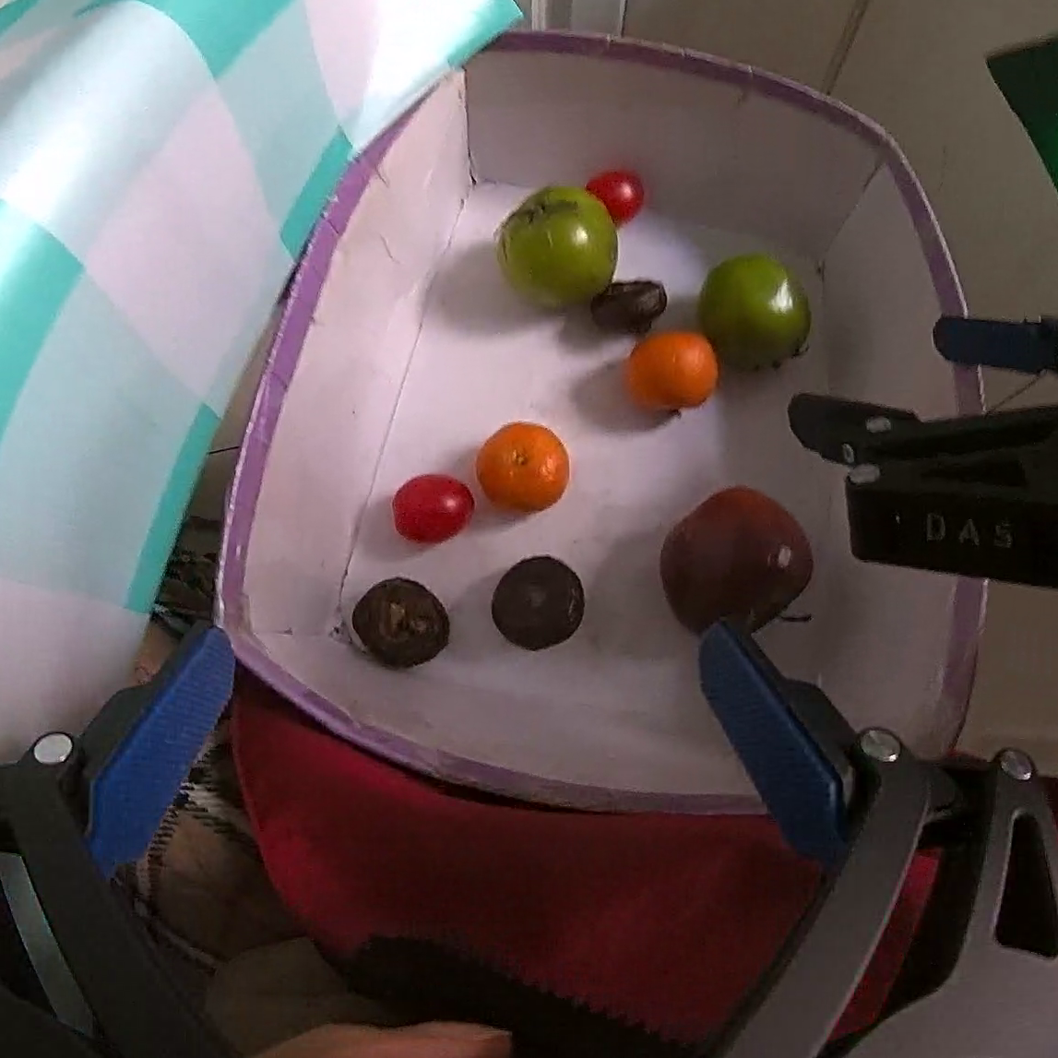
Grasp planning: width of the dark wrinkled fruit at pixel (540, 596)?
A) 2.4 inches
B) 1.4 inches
B)
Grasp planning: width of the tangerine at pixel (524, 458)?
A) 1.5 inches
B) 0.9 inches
A)
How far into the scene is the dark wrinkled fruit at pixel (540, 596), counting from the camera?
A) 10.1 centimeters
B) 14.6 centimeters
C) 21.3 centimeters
C)
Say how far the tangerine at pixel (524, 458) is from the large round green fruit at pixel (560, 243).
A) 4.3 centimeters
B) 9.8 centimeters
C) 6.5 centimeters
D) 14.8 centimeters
B)
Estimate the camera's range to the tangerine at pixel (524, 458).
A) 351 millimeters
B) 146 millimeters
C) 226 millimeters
C)
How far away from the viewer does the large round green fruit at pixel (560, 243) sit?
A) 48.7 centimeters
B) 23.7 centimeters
B)
